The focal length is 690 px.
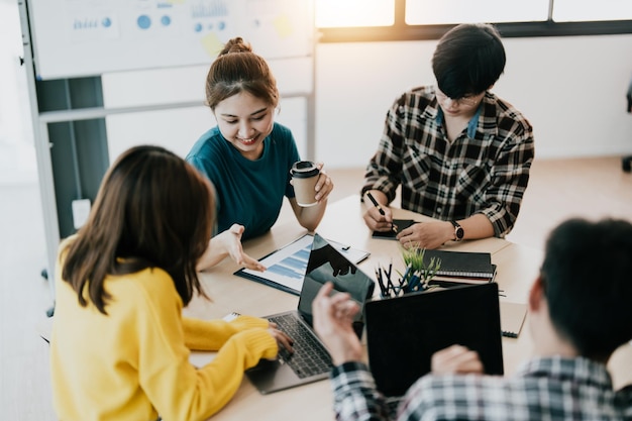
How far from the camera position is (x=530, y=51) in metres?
4.68

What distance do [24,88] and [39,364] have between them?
217 cm

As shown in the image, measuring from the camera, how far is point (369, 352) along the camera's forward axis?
4.18 feet

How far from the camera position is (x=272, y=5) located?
3.22 m

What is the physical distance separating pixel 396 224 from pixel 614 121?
354 centimetres

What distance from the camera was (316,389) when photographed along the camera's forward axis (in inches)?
52.4

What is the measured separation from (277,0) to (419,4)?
1552 millimetres

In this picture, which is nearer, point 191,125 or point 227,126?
point 227,126

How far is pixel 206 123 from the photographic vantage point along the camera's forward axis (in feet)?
13.6

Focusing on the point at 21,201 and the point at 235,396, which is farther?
the point at 21,201

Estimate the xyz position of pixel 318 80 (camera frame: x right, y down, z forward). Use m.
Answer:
(0.02, -0.85, 4.46)

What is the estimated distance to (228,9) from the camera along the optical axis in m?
3.11

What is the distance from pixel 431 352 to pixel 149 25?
2174 millimetres

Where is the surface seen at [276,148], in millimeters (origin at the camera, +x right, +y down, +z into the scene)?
(-122, -188, 2096)

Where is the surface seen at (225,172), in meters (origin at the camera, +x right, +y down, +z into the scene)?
(-0.26, -0.11, 1.96)

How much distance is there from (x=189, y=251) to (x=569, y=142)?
4265mm

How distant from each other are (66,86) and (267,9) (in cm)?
102

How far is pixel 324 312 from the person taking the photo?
1.17 metres

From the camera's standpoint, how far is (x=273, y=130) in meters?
2.11

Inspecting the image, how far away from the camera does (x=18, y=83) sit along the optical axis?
4.13m

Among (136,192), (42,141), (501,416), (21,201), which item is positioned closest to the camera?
(501,416)

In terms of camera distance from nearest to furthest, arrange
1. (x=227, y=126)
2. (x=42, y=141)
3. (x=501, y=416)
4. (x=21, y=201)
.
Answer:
1. (x=501, y=416)
2. (x=227, y=126)
3. (x=42, y=141)
4. (x=21, y=201)

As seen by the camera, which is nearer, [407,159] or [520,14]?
[407,159]
